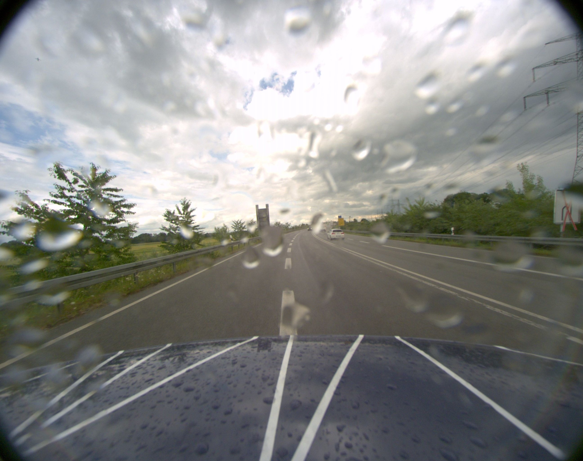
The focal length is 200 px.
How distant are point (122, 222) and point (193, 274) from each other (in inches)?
313

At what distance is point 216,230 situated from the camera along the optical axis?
1208 inches

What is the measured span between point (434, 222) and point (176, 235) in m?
28.6

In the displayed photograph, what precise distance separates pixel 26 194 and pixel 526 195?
2782 cm

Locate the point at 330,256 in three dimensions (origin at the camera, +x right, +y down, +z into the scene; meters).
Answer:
(2.22, 1.39, 12.07)

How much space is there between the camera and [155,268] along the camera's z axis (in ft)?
22.4

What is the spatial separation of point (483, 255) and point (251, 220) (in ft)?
145

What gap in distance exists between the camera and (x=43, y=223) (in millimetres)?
8794

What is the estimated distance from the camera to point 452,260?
31.1ft

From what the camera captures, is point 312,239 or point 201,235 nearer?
point 201,235

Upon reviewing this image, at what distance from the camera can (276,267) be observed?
9.01 m

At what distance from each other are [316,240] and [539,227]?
18939 mm

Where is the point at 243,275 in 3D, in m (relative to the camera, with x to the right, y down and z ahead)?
(-1.85, 1.61, 7.78)

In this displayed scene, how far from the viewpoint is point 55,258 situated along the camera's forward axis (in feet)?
28.8

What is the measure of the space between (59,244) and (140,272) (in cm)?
870

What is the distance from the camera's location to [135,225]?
41.6 ft

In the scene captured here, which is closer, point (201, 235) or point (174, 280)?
point (174, 280)

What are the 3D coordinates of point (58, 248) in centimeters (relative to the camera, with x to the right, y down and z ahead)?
(-1016, 70, 889)

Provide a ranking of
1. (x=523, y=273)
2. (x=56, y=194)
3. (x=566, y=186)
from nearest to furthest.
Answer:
(x=523, y=273) → (x=56, y=194) → (x=566, y=186)

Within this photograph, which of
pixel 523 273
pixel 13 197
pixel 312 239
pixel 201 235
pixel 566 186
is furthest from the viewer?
pixel 312 239

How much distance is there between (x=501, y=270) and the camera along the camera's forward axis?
732 centimetres

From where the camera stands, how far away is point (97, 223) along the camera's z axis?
1131 cm

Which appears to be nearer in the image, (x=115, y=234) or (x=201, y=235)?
(x=115, y=234)
